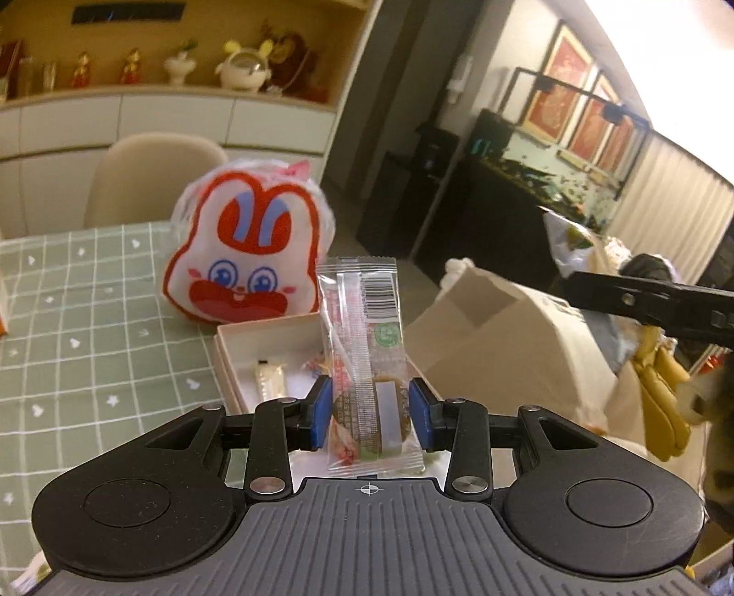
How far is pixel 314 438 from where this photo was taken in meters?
0.096

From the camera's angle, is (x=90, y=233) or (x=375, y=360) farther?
(x=90, y=233)

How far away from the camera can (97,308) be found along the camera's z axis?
357 millimetres

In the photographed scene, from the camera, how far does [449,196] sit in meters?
2.199

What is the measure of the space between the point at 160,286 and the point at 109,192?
517mm

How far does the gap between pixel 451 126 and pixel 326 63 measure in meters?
1.142

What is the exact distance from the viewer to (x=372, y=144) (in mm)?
2875

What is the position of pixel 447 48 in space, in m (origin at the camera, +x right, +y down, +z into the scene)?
(0.656, -2.083, 2.191)

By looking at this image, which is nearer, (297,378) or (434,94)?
(297,378)

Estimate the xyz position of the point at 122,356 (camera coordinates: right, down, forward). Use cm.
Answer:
(-28.9, 6.4, 32.5)

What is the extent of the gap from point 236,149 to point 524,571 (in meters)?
1.358

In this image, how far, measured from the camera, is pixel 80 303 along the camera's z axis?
34.8 cm

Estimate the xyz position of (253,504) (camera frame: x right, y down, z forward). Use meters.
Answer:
(-0.022, 0.038, 0.054)

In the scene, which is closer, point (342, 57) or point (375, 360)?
point (375, 360)

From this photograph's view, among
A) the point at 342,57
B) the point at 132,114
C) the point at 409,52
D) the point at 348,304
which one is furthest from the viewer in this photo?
the point at 409,52

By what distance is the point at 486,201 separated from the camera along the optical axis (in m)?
2.002

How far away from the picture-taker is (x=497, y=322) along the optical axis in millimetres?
672

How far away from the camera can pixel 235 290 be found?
379 mm

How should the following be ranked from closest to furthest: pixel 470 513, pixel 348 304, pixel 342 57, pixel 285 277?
pixel 470 513 → pixel 348 304 → pixel 285 277 → pixel 342 57

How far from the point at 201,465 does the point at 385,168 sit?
7.705 feet

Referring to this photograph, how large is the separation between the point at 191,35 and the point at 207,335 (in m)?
1.312

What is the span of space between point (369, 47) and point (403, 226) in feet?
5.809

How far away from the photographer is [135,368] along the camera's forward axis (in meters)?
0.320
